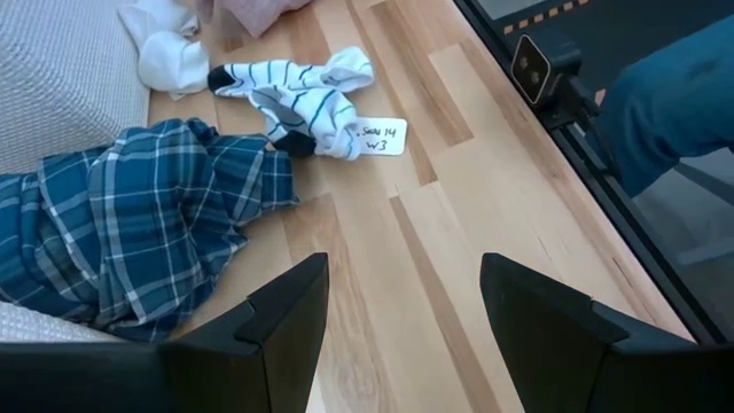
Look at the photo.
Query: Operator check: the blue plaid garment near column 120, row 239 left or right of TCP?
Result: left
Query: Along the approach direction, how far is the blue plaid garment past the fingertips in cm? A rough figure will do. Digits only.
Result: 11
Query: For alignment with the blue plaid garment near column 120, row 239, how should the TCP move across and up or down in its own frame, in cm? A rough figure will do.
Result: 16 left, then 4 down
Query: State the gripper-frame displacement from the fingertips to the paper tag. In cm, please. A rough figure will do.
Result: 0 left, then 1 up, then 24 forward
